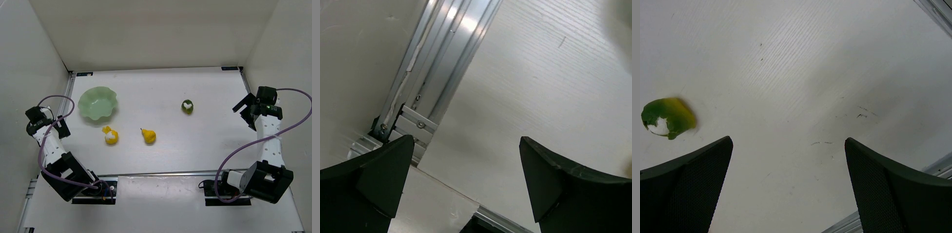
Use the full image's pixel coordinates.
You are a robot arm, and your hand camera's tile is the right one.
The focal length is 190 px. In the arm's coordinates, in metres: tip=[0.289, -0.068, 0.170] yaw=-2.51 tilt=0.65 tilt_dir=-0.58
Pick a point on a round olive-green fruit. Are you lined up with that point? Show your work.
Round olive-green fruit: at (666, 118)
Spot straight below the gripper: (818, 102)
Error right in the picture ≈ -0.249 m
Error up in the picture ≈ -0.031 m
Picture right, in the arm's axes = (cos(yaw), sin(yaw)) = (cos(-2.51), sin(-2.51)) = (-0.807, -0.590)
Picture up, in the arm's axes = (-sin(yaw), cos(yaw)) = (0.590, -0.807)
Move = error right × picture right + error up × picture up = -0.249 × (-0.807, -0.590) + (-0.031) × (0.590, -0.807) = (0.183, 0.172) m
Goal = tip + move = (0.289, -0.068) + (0.183, 0.172) = (0.472, 0.104) m
Length of the move = √(0.183² + 0.172²) = 0.251 m
Lined up (within 0.02 m)? 0.251 ≥ 0.02, so no
